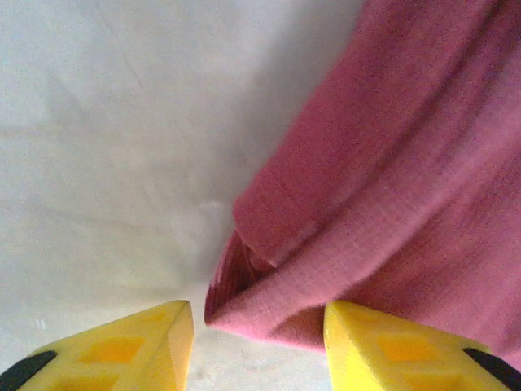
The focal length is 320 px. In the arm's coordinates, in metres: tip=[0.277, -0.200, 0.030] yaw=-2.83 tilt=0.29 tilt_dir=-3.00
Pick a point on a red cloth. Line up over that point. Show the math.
Red cloth: pixel (384, 205)
Spot straight below the gripper: (258, 317)
Gap right in the picture ≈ 0.032 m
Gap up in the picture ≈ 0.035 m
Picture right, in the arm's axes = (cos(yaw), sin(yaw)) = (cos(-2.83), sin(-2.83)) = (-0.952, -0.307)
Picture up, in the arm's axes = (-sin(yaw), cos(yaw)) = (0.307, -0.952)
Move = gap right × picture right + gap up × picture up = 0.032 × (-0.952, -0.307) + 0.035 × (0.307, -0.952) = (-0.020, -0.043) m
Target = tip + move = (0.277, -0.200) + (-0.020, -0.043) = (0.257, -0.243) m
Length of the move = √((-0.020)² + (-0.043)²) = 0.047 m
Already lined up (within 0.02 m)? 0.047 ≥ 0.02, so no
